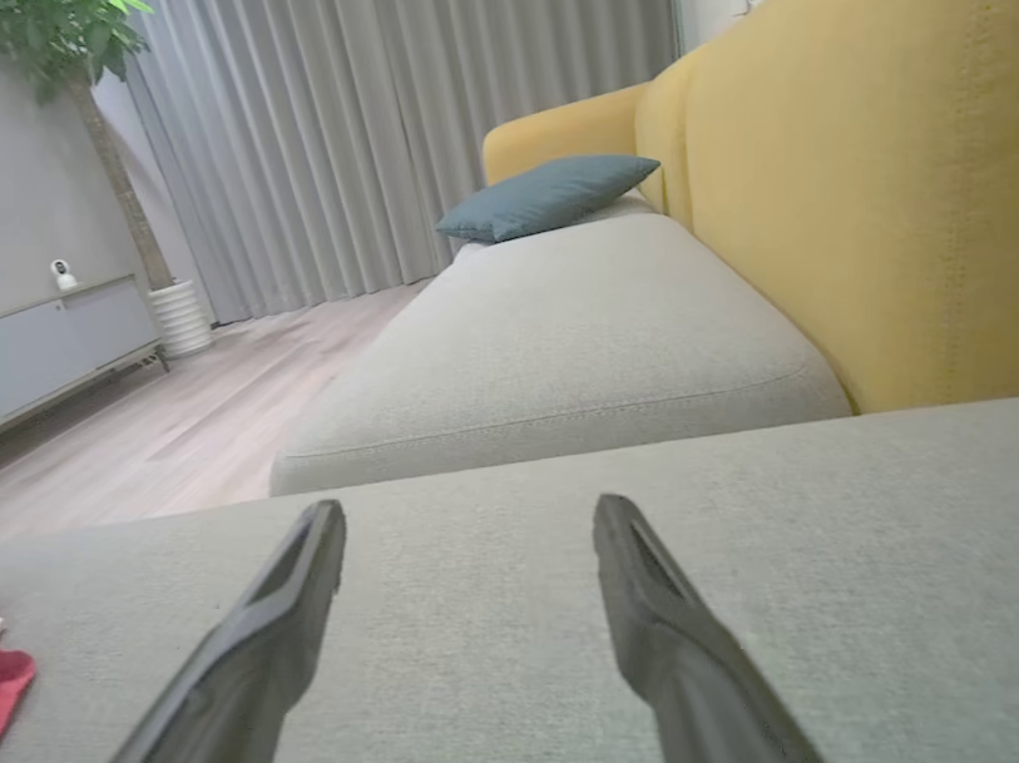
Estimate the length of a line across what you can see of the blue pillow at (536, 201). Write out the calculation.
Real size ~ 54.8 cm
Endpoints: (452, 236), (646, 157)
Size in the image = sqrt((646 - 452)**2 + (236 - 157)**2) = 209 px
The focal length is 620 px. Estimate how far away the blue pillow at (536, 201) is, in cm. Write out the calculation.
Depth = focal length * real size / size in the image = 620 * 54.8 / 209 = 162.6 cm
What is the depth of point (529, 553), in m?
0.278
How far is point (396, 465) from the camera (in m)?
0.583
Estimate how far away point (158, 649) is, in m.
0.285
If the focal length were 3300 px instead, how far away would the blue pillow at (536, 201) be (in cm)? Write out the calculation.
Depth = focal length * real size / size in the image = 3300 * 54.8 / 209 = 865.3 cm
